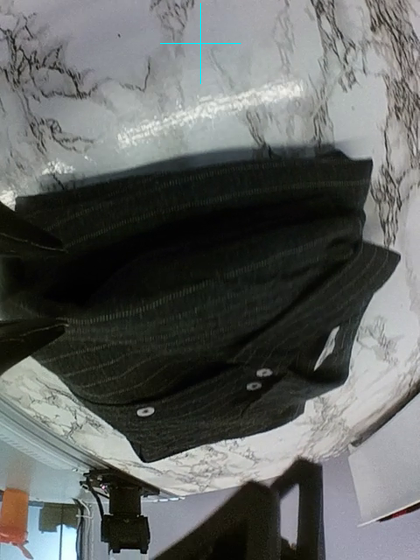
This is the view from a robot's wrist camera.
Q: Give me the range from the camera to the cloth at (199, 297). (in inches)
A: 4.8
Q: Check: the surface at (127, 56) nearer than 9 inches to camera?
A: Yes
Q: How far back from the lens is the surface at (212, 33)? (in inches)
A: 4.0
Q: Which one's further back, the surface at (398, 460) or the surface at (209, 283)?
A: surface at (398, 460)
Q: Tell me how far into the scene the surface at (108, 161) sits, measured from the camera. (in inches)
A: 5.3
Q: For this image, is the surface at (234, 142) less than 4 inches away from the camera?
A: No
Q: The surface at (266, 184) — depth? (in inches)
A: 4.9
